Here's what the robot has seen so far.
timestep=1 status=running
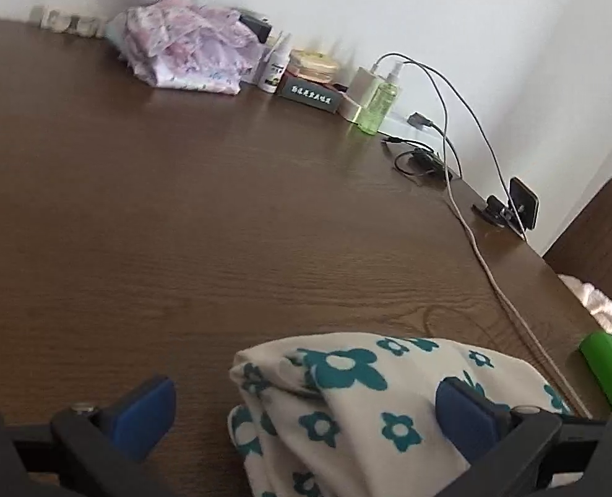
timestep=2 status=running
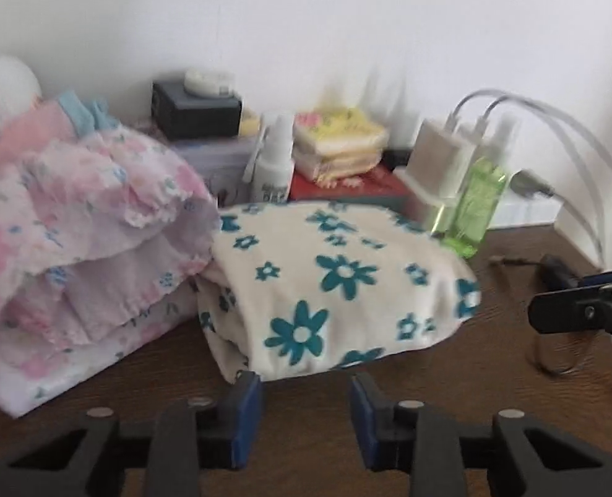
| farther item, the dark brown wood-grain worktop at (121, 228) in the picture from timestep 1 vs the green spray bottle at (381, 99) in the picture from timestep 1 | The green spray bottle. |
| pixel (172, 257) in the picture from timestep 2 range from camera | 9.6 inches. |
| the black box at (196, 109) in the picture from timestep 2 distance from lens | 12.3 inches. |
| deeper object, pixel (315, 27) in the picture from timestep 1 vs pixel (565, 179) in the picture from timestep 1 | Pixel (565, 179) in the picture from timestep 1. |
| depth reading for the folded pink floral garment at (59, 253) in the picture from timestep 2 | 7.1 inches. |
